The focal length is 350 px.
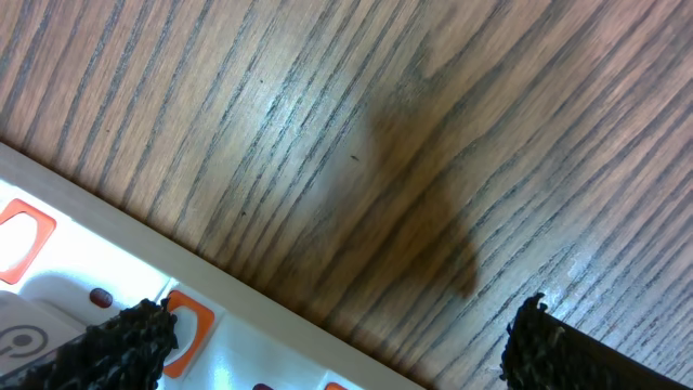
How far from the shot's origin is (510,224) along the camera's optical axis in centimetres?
10.9

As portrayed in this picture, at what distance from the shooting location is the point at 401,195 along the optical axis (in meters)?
0.111

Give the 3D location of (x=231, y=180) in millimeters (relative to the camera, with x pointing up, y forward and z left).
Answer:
(4, 116, 37)

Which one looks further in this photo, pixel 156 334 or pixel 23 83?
pixel 23 83

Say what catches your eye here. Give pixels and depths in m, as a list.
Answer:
- white plastic power strip (65, 270): 0.102 m

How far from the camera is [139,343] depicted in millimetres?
80

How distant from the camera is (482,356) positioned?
118 mm

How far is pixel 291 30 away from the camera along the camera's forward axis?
10.5 centimetres

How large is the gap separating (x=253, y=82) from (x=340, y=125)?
0.099ft

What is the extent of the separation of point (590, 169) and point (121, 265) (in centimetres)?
14.2

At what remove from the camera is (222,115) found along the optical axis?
11.2cm

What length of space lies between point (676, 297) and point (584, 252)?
3.1cm

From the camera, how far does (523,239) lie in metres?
0.109

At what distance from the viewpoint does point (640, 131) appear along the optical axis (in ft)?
0.327

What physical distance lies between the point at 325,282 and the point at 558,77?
9.4cm

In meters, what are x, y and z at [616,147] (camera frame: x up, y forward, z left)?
(0.013, 0.101, -0.079)
